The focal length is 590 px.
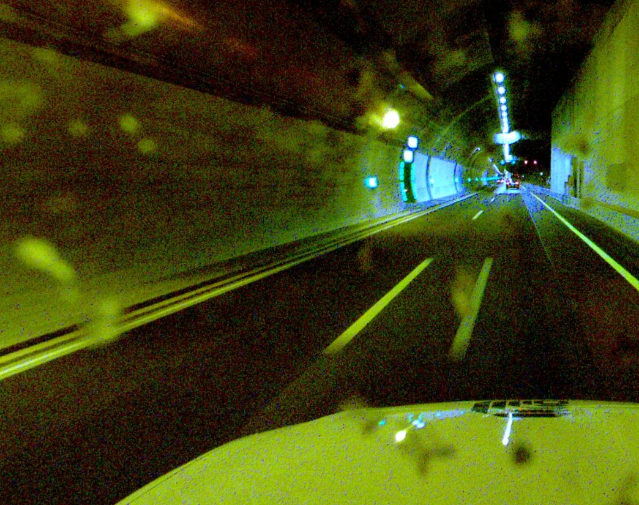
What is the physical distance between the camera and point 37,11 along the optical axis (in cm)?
771

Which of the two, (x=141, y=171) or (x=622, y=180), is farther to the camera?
(x=622, y=180)

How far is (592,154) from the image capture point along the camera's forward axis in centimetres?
2586

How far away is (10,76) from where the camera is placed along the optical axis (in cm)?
780

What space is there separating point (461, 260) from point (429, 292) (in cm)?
307

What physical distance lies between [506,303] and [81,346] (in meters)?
4.31

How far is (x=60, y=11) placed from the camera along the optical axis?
7.94m

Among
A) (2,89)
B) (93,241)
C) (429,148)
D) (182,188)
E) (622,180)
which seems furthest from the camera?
(429,148)

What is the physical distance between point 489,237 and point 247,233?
233 inches

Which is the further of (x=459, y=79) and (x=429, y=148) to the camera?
(x=429, y=148)

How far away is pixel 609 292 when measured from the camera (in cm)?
716

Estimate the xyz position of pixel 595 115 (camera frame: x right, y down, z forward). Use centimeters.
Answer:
(1252, -609, 2475)

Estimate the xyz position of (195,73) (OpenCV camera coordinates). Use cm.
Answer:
(-193, -298, 1083)

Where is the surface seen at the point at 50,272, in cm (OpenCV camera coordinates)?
(-293, 16, 845)

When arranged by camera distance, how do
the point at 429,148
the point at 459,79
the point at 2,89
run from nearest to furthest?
the point at 2,89 → the point at 459,79 → the point at 429,148

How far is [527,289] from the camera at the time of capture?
25.3 feet

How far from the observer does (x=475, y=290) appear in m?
7.99

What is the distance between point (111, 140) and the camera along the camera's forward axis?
9563mm

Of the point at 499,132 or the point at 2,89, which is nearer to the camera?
the point at 2,89

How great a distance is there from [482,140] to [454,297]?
203 feet

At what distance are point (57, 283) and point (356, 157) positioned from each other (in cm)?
1402

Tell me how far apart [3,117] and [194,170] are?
4014 mm

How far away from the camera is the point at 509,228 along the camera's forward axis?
1754 cm
